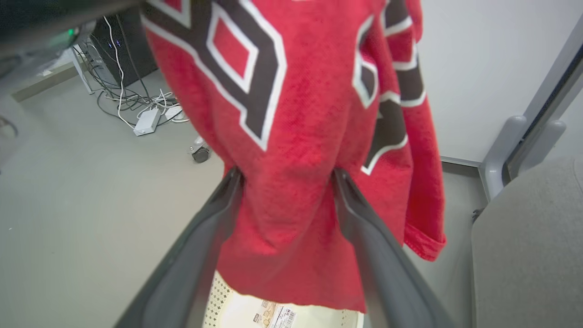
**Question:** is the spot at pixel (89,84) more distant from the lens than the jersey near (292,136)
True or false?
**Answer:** true

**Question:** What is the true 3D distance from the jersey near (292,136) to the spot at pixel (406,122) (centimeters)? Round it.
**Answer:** 8 centimeters

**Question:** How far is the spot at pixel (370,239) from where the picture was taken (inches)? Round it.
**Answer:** 3 inches

